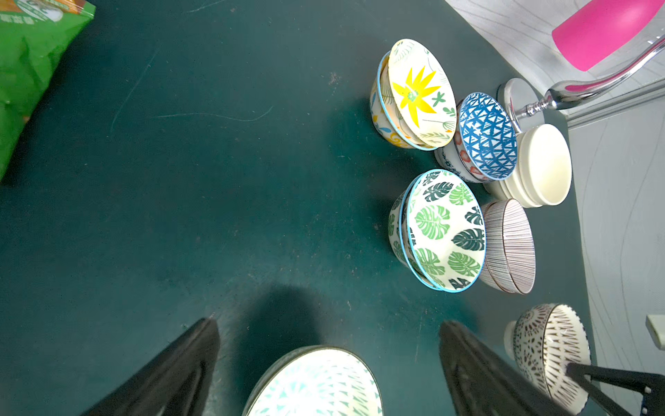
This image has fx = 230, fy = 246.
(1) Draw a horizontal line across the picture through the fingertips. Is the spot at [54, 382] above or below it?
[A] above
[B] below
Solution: B
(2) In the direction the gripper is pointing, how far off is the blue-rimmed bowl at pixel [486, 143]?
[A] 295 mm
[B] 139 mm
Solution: A
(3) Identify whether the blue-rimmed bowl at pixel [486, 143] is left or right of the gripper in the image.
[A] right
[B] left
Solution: A
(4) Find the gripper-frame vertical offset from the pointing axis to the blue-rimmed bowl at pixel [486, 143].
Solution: up by 1 mm
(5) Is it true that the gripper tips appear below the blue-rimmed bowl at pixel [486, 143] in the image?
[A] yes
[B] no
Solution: A
